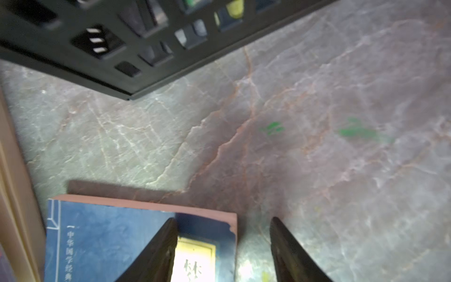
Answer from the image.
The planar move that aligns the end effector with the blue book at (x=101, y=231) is 8.1 centimetres to the left and 0.9 centimetres down.
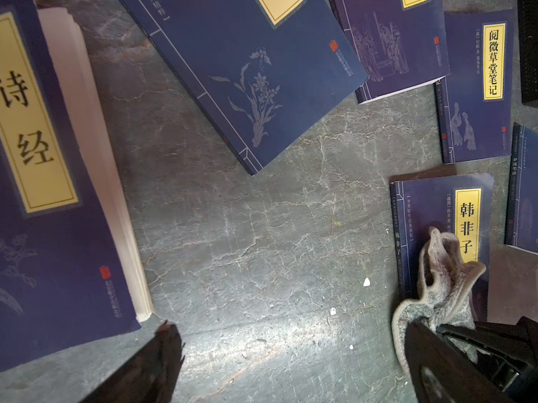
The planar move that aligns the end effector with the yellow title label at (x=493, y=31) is 27.6 centimetres to the right and 14.0 centimetres up.
